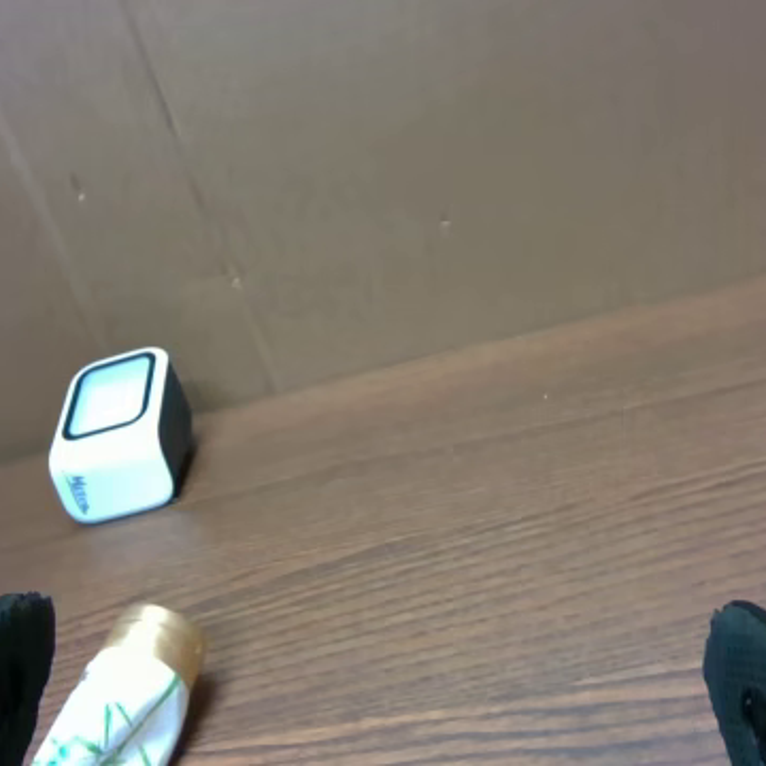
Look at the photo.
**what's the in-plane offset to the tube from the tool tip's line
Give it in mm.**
left: 109 millimeters, down: 177 millimeters

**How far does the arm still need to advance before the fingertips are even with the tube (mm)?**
around 127 millimeters

